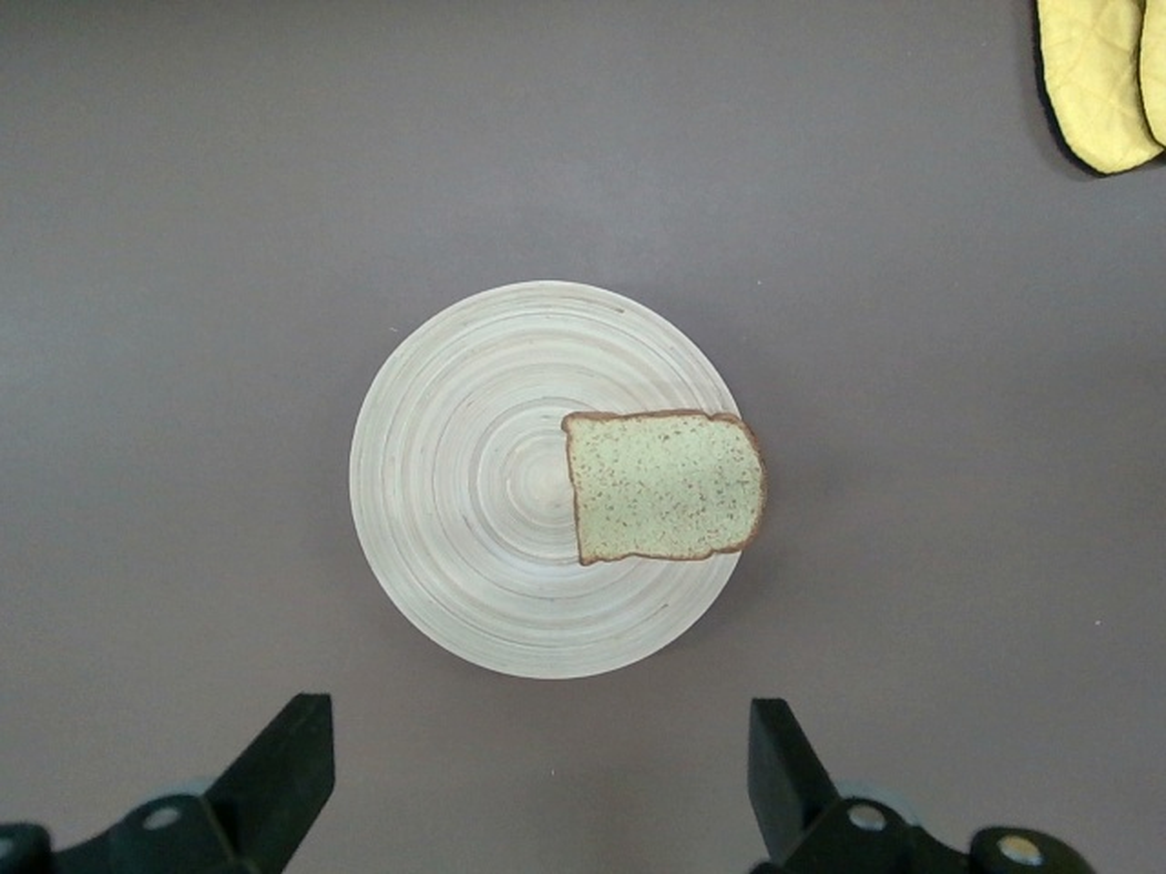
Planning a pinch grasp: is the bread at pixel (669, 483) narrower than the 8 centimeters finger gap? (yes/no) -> No.
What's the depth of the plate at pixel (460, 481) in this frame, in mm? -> 546 millimeters.
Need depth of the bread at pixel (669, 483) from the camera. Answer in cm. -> 51 centimeters.
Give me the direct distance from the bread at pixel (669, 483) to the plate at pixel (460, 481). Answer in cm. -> 16 centimeters.
